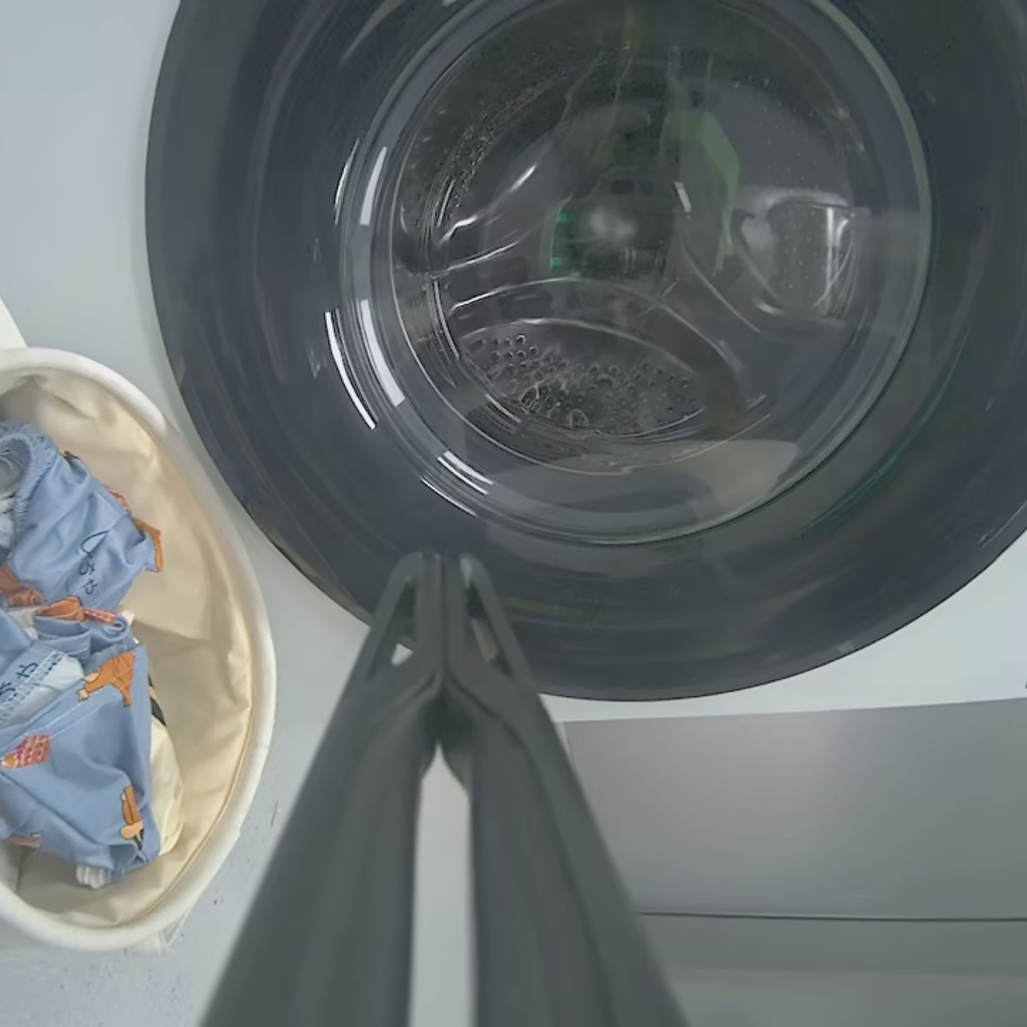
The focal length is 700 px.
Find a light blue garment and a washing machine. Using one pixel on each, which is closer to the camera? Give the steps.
Light blue garment: at (10, 682), depth ≈ 30.6 cm
Washing machine: at (796, 315), depth ≈ 36.3 cm
Compare the depths: 30.6 < 36.3
Answer: light blue garment
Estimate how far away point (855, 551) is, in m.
0.368
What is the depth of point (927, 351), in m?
0.330
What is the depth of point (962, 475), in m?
0.333
